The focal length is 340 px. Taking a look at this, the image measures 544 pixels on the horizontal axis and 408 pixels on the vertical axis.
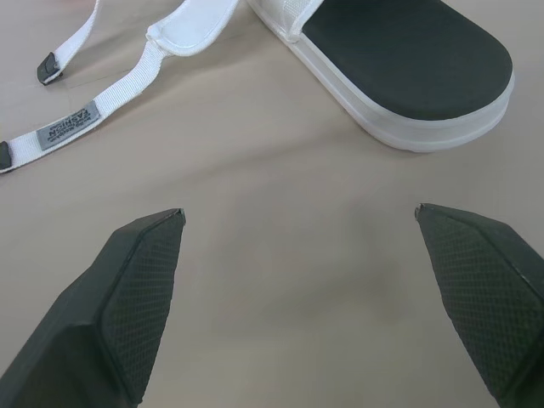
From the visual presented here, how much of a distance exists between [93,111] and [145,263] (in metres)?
0.15

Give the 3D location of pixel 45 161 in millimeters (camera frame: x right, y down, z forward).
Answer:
(-119, -23, 173)

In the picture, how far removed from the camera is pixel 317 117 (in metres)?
0.17

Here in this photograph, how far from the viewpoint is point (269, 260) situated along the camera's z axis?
126 mm

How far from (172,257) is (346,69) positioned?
0.399 feet

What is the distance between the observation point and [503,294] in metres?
0.07

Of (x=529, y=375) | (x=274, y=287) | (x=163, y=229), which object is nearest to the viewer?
(x=529, y=375)

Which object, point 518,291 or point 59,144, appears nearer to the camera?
point 518,291

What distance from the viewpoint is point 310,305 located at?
0.11 meters

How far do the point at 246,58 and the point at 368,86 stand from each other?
81mm

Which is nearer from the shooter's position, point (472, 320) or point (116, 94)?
point (472, 320)

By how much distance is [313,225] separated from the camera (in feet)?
0.44

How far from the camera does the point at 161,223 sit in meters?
0.08

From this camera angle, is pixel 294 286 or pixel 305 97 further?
pixel 305 97

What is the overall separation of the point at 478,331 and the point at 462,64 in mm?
131

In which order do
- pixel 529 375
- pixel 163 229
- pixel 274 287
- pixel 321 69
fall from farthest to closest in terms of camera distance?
pixel 321 69, pixel 274 287, pixel 163 229, pixel 529 375

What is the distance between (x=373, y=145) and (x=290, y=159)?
4.0cm

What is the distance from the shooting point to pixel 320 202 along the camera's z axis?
141mm

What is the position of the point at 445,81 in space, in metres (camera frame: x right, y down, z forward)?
(0.077, -0.055, 0.148)

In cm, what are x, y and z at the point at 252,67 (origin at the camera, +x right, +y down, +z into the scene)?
(-1.2, -7.9, 19.3)

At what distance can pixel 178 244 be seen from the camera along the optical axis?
93 millimetres

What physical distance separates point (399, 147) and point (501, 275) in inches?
3.74

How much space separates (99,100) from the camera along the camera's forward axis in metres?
0.19
